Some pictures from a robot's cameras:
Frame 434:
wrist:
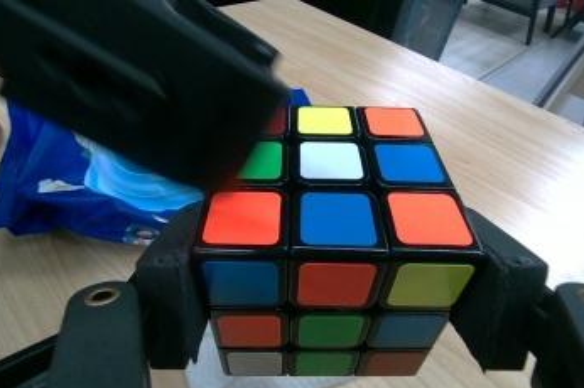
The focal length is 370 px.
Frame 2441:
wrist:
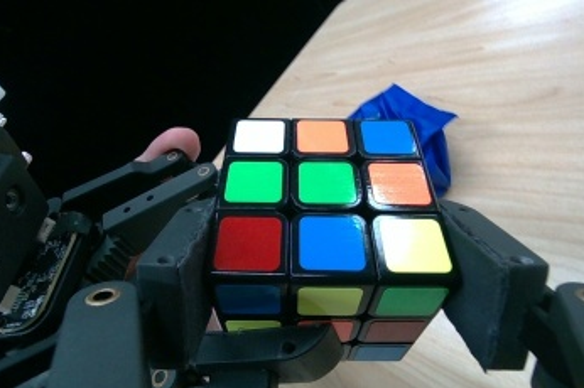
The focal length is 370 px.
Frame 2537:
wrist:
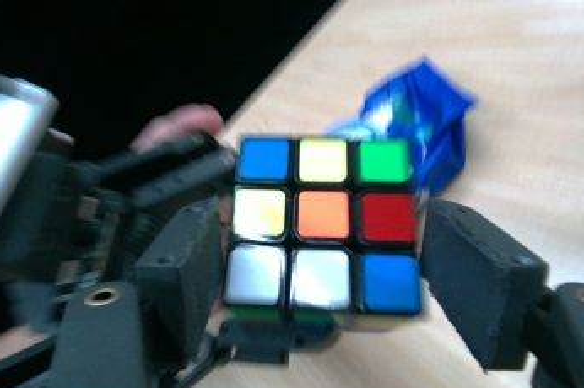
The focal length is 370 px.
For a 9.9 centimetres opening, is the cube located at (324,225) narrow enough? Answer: Yep.
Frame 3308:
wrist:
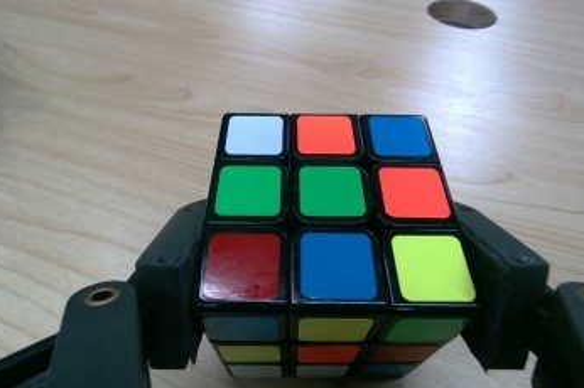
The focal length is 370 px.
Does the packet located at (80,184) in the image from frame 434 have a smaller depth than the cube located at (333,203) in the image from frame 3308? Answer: Nope.
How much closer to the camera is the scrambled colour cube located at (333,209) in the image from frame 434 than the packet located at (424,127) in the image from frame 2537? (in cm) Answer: 21.5 centimetres.
